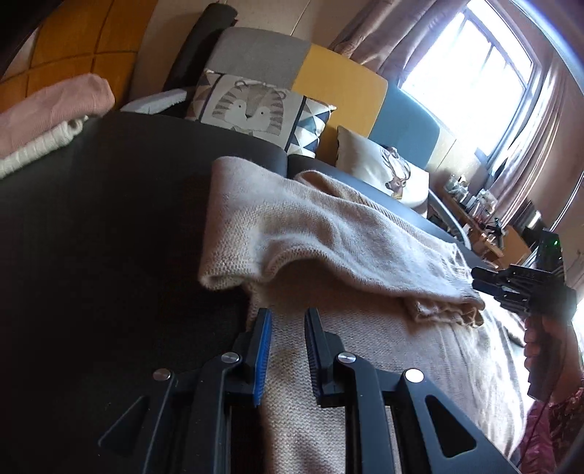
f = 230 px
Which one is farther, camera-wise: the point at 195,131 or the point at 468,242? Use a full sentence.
Of the point at 195,131 and the point at 468,242, the one sitting further away is the point at 468,242.
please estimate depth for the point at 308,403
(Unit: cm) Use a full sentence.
The point at 308,403 has a depth from the camera of 9.9 cm.
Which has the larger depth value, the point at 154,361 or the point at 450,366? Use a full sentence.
In terms of distance to the camera, between the point at 154,361 and the point at 450,366 the larger belongs to the point at 450,366.
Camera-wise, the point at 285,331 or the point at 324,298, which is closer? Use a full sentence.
Between the point at 285,331 and the point at 324,298, the one more in the foreground is the point at 285,331.
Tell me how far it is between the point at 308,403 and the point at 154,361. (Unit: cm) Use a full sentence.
The point at 154,361 lies at a distance from the point at 308,403 of about 8.6 cm.
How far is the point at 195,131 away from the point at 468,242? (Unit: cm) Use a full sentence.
The point at 468,242 lies at a distance from the point at 195,131 of about 95.7 cm.
